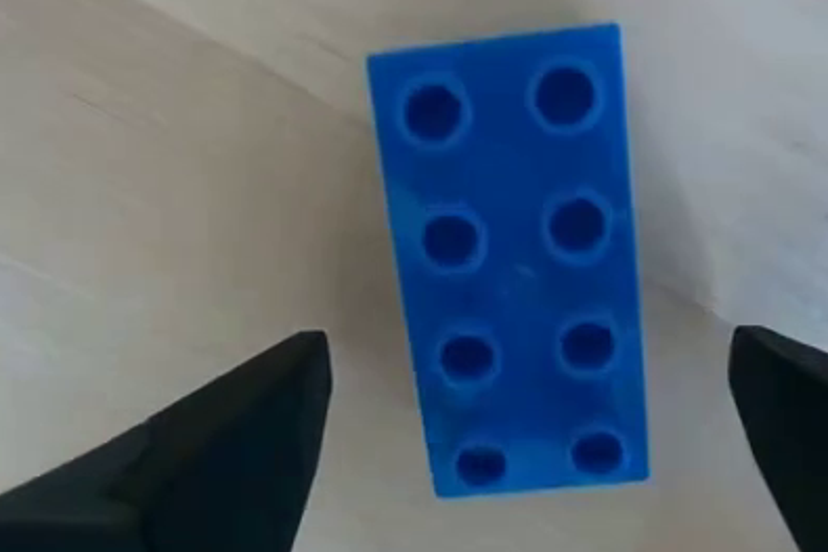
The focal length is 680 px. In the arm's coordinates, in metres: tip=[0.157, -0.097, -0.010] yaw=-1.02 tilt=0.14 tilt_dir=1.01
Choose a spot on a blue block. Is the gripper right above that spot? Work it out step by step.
Blue block: at (512, 261)
Where the gripper would land: (538, 358)
Error right in the image: about -0.004 m
Error up in the image: about 0.021 m
Image right, in the arm's axes = (cos(yaw), sin(yaw)) = (cos(-1.02), sin(-1.02)) = (0.523, -0.852)
Image up, in the arm's axes = (-sin(yaw), cos(yaw)) = (0.852, 0.523)
Move = error right * image right + error up * image up = -0.004 * (0.523, -0.852) + 0.021 * (0.852, 0.523) = (0.016, 0.014) m
Goal = tip + move = (0.157, -0.097) + (0.016, 0.014) = (0.173, -0.083) m
Length of the move = sqrt(0.016^2 + 0.014^2) = 0.021 m
Lined up (within 0.02 m)? 0.021 >= 0.02, so no
